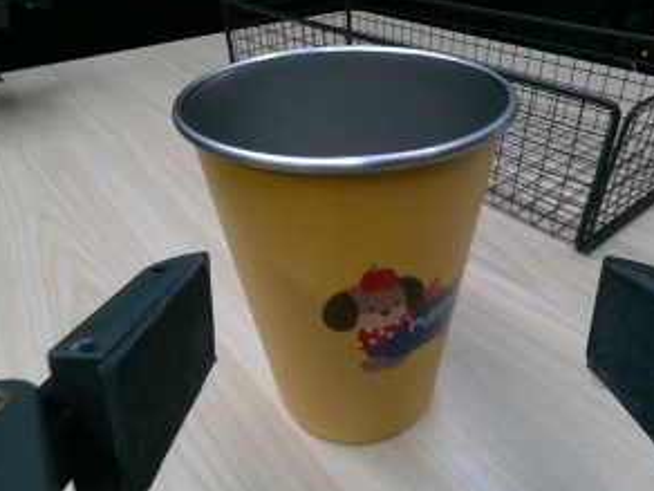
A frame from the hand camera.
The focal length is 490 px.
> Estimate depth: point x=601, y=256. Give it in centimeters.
24.0
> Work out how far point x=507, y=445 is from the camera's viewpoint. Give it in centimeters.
16.3
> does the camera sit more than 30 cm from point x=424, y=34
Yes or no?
Yes
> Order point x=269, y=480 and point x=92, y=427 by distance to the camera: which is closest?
point x=92, y=427
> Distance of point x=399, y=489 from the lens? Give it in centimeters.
15.3
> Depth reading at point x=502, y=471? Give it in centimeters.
15.5
